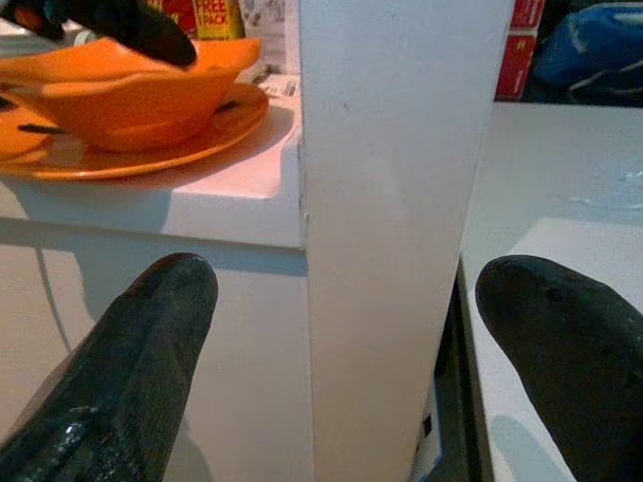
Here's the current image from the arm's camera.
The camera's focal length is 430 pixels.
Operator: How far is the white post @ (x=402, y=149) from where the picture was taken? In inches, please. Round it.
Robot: 8
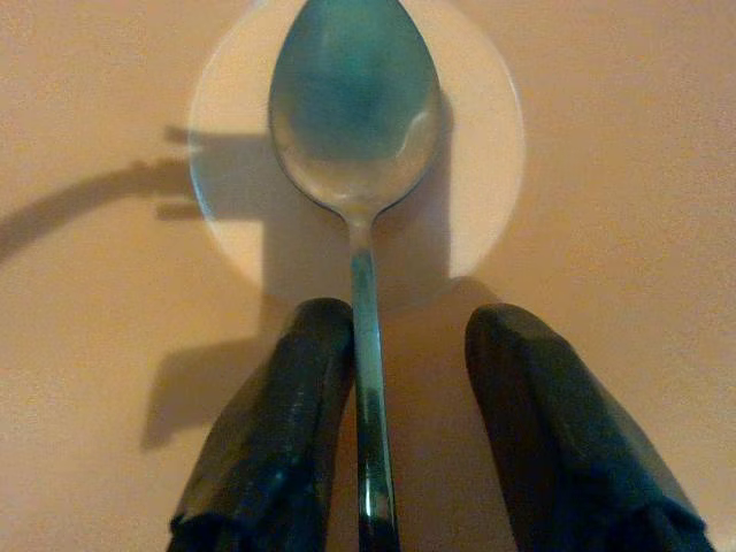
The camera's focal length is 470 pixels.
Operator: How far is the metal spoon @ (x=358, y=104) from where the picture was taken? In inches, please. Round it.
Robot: 4
